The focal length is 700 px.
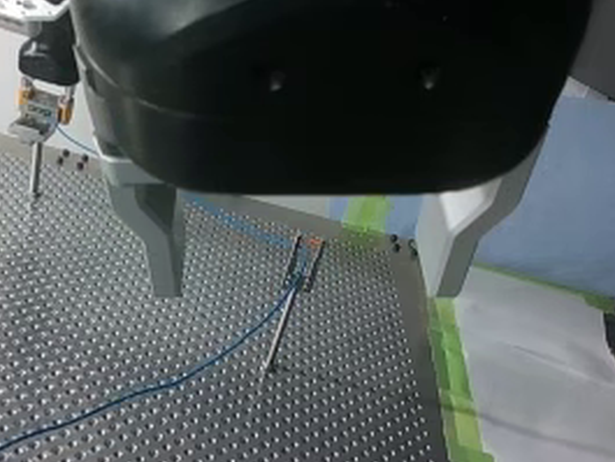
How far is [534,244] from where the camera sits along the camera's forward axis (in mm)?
1293

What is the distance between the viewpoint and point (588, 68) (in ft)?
5.14

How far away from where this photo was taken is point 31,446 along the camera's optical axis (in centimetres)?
57.6

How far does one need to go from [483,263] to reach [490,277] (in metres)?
0.14

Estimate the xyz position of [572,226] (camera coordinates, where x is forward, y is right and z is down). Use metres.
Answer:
(1.321, 0.474, -0.007)

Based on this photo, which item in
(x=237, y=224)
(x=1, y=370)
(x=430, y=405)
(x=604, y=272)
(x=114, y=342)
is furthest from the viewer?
(x=604, y=272)

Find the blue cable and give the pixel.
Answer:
(149, 388)

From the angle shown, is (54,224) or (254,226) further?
(254,226)

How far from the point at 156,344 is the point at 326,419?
7.63 inches

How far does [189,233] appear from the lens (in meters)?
0.96

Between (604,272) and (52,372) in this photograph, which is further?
(604,272)

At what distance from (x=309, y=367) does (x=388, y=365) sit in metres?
0.10

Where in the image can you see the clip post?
(279, 328)

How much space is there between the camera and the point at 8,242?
2.670ft

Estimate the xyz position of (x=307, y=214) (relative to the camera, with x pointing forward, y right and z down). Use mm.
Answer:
(1117, 0, -26)

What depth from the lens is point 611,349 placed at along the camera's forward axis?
3.584 ft

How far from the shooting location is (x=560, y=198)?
1.36 metres

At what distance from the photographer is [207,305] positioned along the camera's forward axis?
0.83 metres

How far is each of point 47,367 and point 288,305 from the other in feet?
0.81
